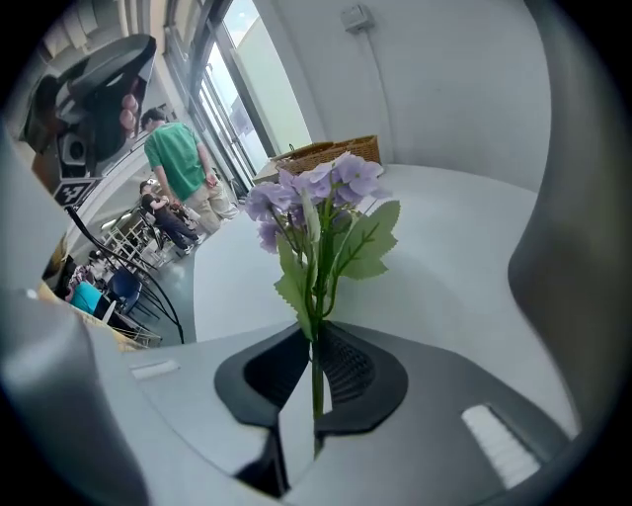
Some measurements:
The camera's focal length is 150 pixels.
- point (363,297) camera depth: 151mm
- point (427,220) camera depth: 193mm
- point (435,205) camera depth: 208mm
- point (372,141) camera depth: 297mm
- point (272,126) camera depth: 1177mm
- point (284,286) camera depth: 95mm
